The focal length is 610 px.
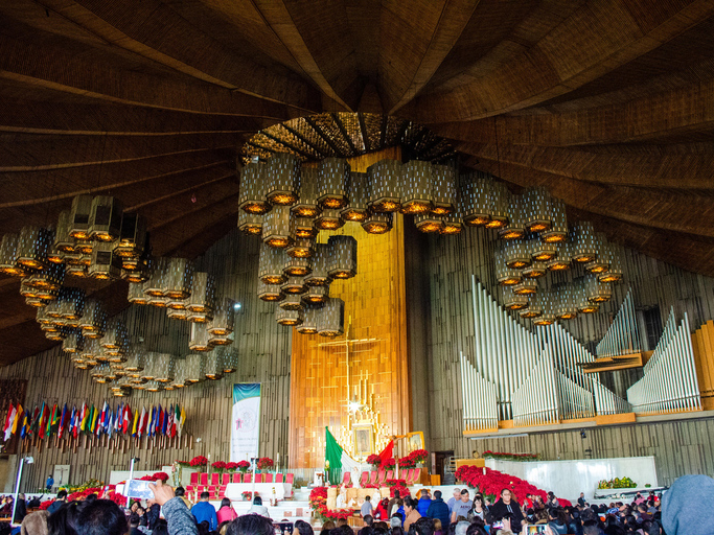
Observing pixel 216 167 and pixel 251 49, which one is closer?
pixel 251 49

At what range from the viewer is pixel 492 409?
58.2 feet

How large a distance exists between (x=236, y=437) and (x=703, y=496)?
2190 cm

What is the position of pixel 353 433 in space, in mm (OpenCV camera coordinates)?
(-95, 5303, 19650)

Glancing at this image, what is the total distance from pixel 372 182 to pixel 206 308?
680 cm

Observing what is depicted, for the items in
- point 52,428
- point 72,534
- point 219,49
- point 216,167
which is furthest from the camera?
point 52,428

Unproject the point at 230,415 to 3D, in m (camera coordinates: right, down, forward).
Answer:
(-4.77, 5.59, 23.31)

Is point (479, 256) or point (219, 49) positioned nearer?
point (219, 49)

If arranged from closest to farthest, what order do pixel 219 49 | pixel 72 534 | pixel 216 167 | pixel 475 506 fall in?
pixel 72 534 → pixel 475 506 → pixel 219 49 → pixel 216 167

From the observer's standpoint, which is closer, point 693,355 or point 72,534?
point 72,534

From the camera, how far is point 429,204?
12.3 metres

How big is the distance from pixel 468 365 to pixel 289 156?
961cm

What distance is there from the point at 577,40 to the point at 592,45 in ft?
1.17

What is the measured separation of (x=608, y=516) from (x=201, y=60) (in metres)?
9.36

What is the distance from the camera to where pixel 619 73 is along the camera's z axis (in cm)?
1037

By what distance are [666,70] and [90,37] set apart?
9.40 meters

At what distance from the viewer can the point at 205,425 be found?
23631mm

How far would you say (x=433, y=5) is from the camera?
906cm

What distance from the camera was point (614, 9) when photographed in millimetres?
8880

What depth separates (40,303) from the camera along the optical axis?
53.4 ft

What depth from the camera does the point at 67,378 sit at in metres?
25.6

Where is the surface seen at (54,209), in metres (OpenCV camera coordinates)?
(-7.80, -1.50, 16.08)

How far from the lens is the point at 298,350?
2181 centimetres
